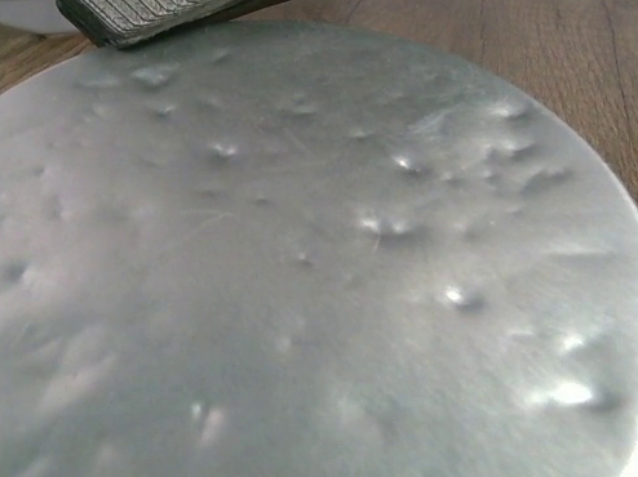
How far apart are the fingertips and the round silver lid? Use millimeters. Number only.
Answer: 46
